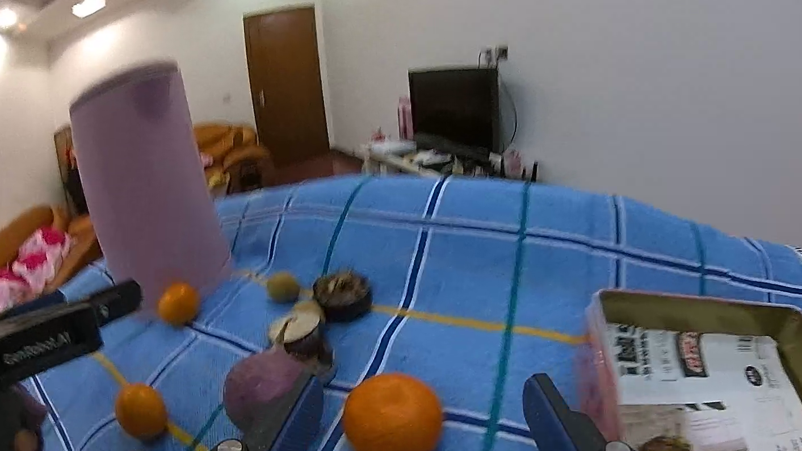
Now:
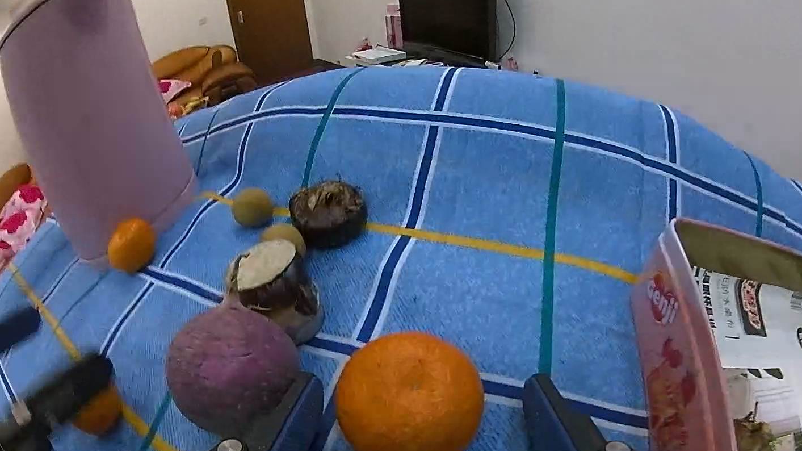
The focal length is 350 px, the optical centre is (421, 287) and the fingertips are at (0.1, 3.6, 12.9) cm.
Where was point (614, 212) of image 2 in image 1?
[566, 290]
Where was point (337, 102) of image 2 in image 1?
[352, 206]
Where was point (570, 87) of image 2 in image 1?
[535, 191]
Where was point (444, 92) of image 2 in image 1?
[434, 202]
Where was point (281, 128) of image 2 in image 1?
[306, 224]
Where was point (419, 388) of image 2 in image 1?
[398, 403]
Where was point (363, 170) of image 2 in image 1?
[369, 264]
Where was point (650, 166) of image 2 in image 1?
[597, 250]
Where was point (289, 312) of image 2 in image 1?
[314, 361]
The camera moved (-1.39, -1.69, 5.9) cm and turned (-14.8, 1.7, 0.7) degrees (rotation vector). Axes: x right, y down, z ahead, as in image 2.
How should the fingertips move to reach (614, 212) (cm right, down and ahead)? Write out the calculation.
In image 1: (566, 290)
Lens distortion: too large to triangulate
Depth by eye ≈ 17.8 cm
Right of the camera ≈ 11.3 cm
Down from the camera ≈ -4.4 cm
From the fingertips = (right, down, depth) − fingertips = (11.3, -4.4, 17.8) − (0.1, 3.6, 12.9) = (11.2, -8.0, 4.9) cm
Is that point where the fingertips would close? no
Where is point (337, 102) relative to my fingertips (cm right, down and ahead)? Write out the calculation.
In image 1: (352, 206)
Lens distortion: too large to triangulate
Depth by eye ≈ 22.0 cm
Right of the camera ≈ -5.9 cm
Down from the camera ≈ -13.2 cm
From the fingertips = (right, down, depth) − fingertips = (-5.9, -13.2, 22.0) − (0.1, 3.6, 12.9) = (-6.0, -16.8, 9.1) cm
Is that point where the fingertips would close? no
